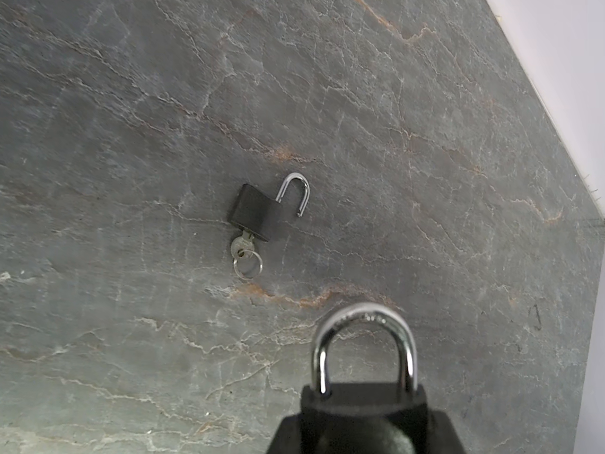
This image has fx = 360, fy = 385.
What's the distance from my viewpoint to the point at (x=173, y=91) in cm?
Answer:
25.0 cm.
What's the distance from my viewpoint to the point at (x=522, y=427) in cm?
Answer:
45.8 cm.
What's the distance from my viewpoint to the point at (x=448, y=131) in cm?
Answer:
39.8 cm.
